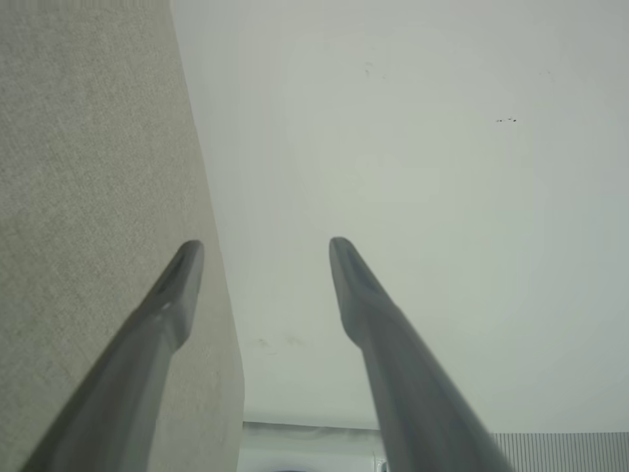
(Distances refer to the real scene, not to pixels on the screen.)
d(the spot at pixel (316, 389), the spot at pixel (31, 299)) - 1122 mm.
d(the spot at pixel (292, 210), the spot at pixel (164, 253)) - 441 mm.
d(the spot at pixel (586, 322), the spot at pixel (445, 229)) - 576 mm.
